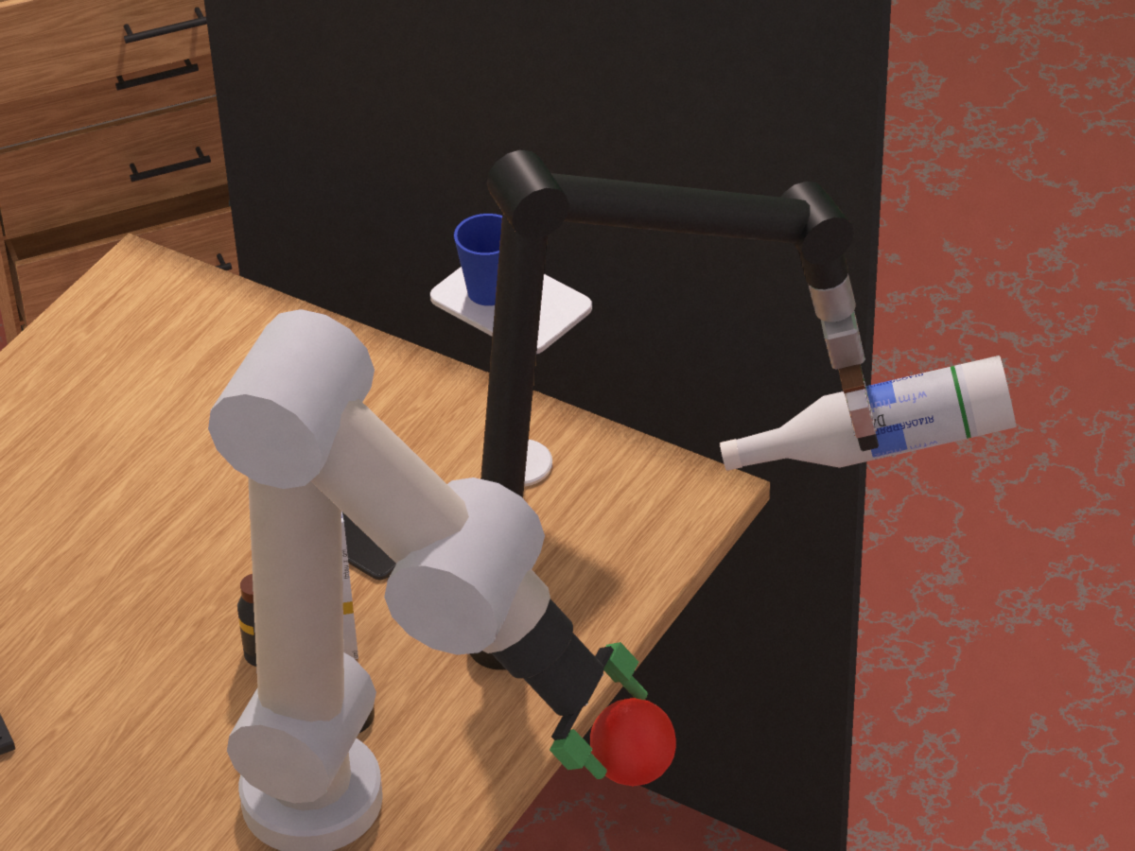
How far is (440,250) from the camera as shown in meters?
3.774

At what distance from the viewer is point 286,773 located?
9.718 feet

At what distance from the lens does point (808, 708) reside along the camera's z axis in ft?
12.926

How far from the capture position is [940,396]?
3185 millimetres

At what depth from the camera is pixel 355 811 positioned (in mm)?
3021

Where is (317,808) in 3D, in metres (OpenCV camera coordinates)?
(-0.243, 0.372, 3.024)

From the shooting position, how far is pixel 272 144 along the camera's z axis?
12.532 feet

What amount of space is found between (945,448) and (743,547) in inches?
38.19

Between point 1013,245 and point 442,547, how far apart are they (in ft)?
8.330

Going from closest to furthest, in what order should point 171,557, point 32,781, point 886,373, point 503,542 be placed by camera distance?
point 503,542 → point 32,781 → point 171,557 → point 886,373

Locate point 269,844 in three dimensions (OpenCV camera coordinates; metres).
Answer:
(-0.290, 0.408, 3.032)

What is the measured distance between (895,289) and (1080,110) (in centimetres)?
57.8

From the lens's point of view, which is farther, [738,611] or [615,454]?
[738,611]

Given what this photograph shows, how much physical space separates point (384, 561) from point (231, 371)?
368 mm

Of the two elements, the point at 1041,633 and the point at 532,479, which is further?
the point at 1041,633

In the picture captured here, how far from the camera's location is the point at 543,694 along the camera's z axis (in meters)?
2.784

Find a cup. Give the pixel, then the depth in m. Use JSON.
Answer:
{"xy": [480, 255], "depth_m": 3.189}

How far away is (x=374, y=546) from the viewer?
3.323m
